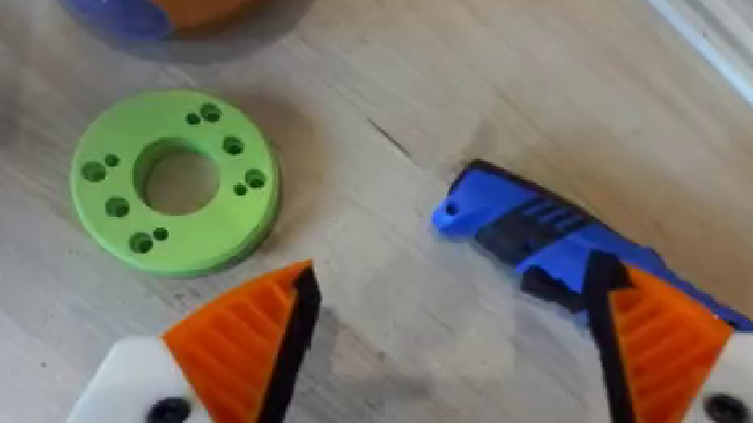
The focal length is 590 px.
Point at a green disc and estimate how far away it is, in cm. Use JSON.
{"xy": [176, 180], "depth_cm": 28.9}
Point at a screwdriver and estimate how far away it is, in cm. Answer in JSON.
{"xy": [571, 254], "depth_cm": 27.7}
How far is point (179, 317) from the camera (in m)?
0.28
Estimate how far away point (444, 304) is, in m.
0.31
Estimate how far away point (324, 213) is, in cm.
30.8
